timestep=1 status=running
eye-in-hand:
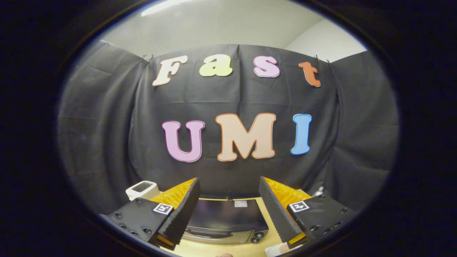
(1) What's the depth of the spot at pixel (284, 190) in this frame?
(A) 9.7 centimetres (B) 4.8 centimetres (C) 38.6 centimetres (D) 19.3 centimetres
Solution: A
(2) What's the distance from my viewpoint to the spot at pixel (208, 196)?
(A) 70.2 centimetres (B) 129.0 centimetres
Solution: A
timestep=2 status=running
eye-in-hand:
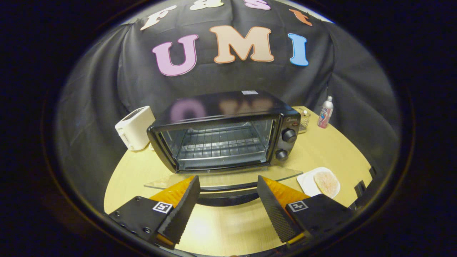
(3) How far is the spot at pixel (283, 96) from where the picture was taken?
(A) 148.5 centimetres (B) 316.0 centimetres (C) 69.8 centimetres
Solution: C
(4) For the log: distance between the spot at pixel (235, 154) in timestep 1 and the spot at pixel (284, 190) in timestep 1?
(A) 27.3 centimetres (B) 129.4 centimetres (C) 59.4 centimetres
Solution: C
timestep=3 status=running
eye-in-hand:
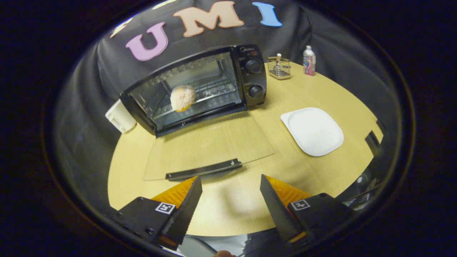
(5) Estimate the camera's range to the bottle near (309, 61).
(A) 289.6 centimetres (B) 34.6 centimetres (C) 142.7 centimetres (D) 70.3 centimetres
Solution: B
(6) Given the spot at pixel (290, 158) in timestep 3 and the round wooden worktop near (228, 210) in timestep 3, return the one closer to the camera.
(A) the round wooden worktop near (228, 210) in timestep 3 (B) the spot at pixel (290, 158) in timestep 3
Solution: A
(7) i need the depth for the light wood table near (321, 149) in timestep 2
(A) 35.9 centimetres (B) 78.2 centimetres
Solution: A
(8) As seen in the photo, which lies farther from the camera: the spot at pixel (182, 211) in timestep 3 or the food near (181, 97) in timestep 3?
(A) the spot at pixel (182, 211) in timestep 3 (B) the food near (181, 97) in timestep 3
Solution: B
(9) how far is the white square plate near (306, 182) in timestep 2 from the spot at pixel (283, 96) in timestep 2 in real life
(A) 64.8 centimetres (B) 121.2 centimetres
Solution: A
